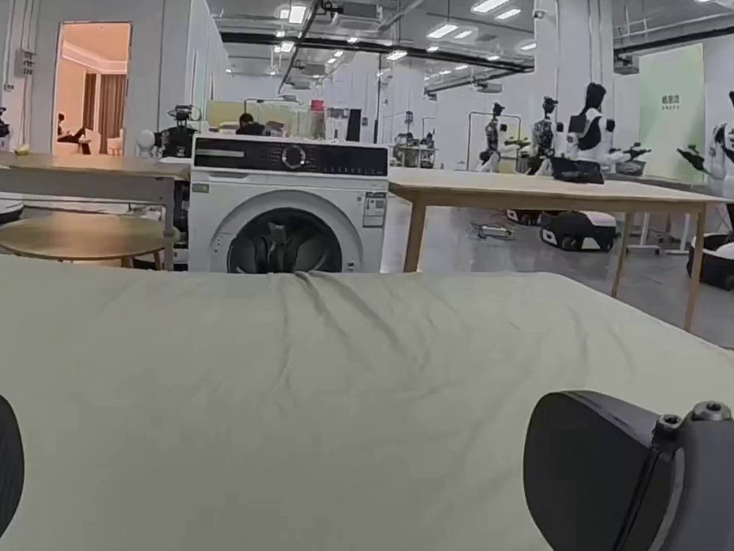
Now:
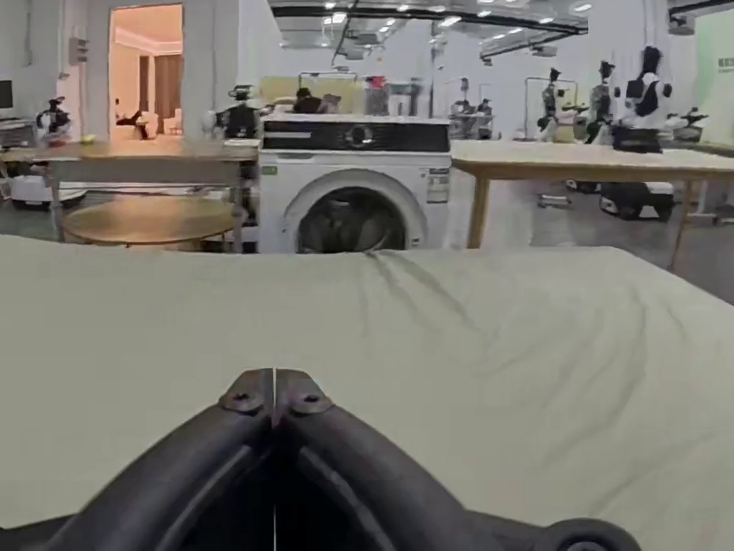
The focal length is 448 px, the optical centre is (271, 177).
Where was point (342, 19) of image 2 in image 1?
[290, 48]
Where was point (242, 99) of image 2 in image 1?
[183, 120]
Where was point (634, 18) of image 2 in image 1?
[580, 57]
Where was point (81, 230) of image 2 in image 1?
[11, 242]
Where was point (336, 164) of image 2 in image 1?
[270, 184]
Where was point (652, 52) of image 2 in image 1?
[595, 89]
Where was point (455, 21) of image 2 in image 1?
[402, 55]
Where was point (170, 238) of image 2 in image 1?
[100, 254]
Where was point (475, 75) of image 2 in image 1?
[419, 109]
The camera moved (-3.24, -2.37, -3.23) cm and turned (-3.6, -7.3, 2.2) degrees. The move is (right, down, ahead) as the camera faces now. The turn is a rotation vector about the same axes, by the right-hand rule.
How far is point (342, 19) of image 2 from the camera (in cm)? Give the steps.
Match in image 1: (290, 48)
Lens distortion: small
Without the rotation = (290, 48) rotated by (3.6, 7.3, -2.2) degrees = (343, 13)
Disparity in y = 13 - 19 = -6 px, too small to triangulate
Estimated depth ≈ 805.3 cm
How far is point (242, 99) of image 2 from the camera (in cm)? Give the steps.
Match in image 1: (183, 120)
Lens distortion: small
Without the rotation = (183, 120) rotated by (3.6, 7.3, -2.2) degrees = (238, 95)
Disparity in x = 238 - 242 = -4 px, too small to triangulate
Estimated depth ≈ 278.2 cm
